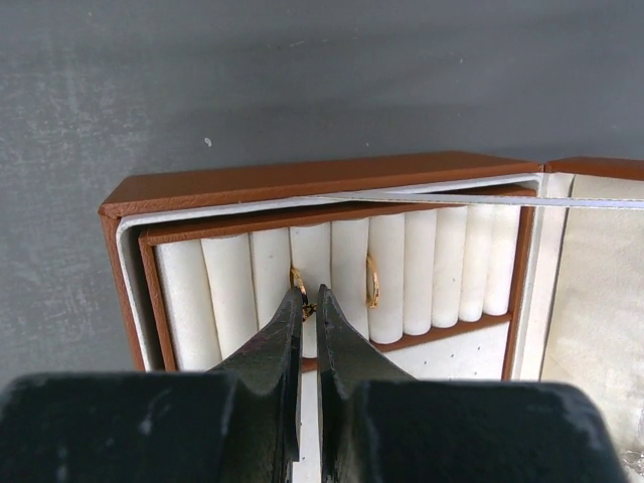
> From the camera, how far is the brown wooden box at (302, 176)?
15.3 cm
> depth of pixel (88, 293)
18.0 cm
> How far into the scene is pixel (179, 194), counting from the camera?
12.9 cm
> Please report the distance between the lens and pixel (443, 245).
16.2 cm
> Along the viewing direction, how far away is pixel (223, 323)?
14.1 cm
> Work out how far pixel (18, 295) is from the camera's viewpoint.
17.1 cm
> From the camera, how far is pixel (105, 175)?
16.8 cm
